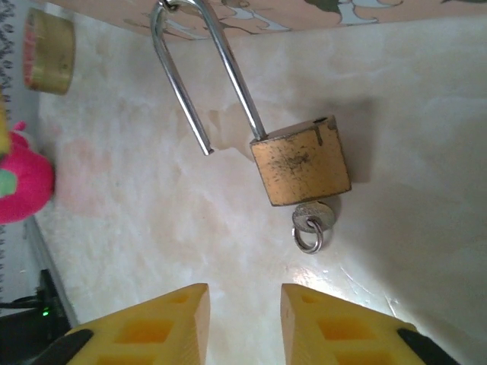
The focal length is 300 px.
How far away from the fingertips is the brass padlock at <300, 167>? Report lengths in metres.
The gap between the jaw tips and the brass padlock at <300, 167> is about 0.046 metres.
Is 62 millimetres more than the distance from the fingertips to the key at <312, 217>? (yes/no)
yes
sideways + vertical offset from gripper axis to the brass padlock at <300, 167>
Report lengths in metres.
In gripper coordinates, pointing the fingers straight at the brass padlock at <300, 167> calls for a shift of 0.019 metres to the right and 0.034 metres up.
